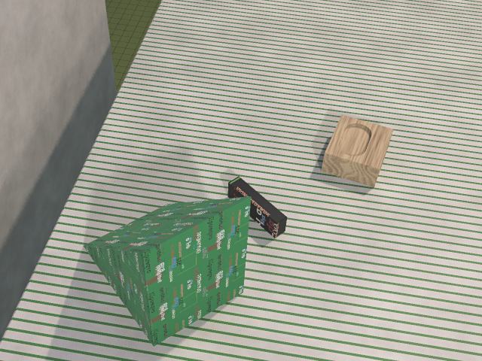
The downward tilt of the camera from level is 47 deg.
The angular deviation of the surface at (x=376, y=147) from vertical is 90 deg.
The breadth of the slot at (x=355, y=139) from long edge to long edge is 0.029 metres.
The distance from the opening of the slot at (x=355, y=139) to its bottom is 0.004 metres.
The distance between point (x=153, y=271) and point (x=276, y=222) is 0.168 metres.
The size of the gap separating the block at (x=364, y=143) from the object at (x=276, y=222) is 0.086 metres.
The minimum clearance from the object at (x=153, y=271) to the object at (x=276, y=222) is 0.054 metres.
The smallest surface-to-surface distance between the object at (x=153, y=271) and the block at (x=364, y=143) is 0.156 metres.
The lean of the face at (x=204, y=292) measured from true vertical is 0 deg.
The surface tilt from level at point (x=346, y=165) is 90 deg.
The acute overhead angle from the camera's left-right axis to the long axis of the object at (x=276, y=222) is 48 deg.
